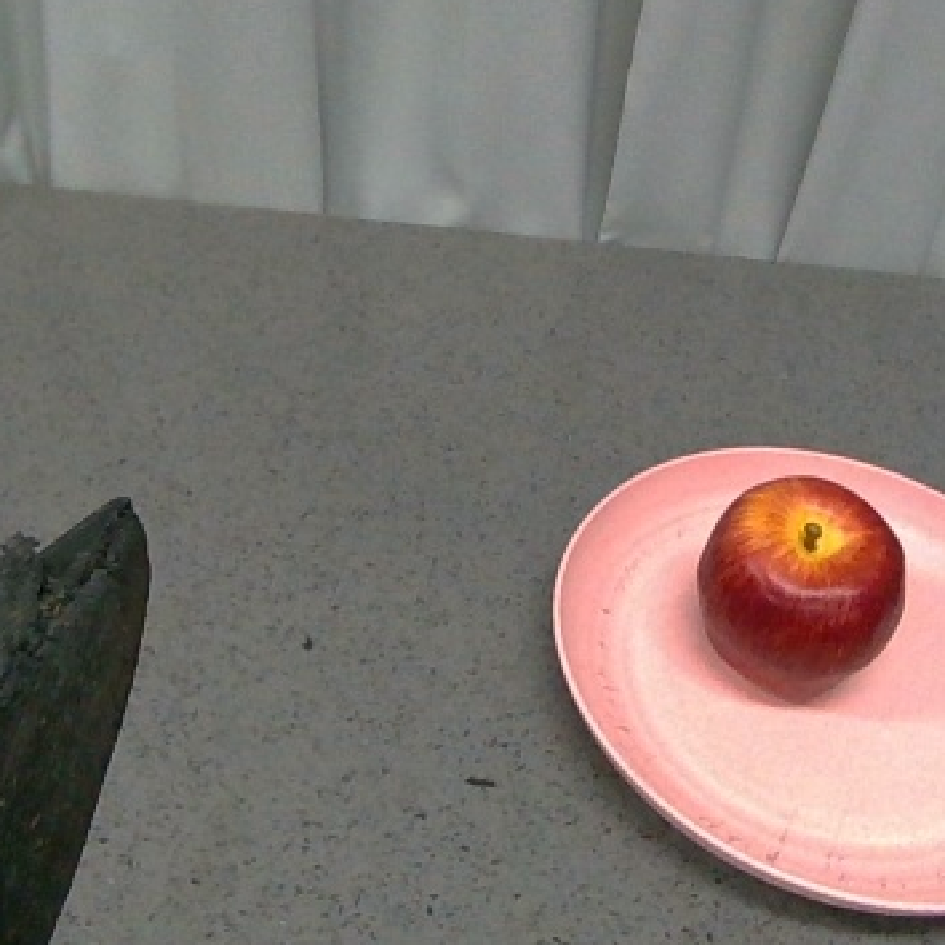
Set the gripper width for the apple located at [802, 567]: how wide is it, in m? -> 0.083 m.
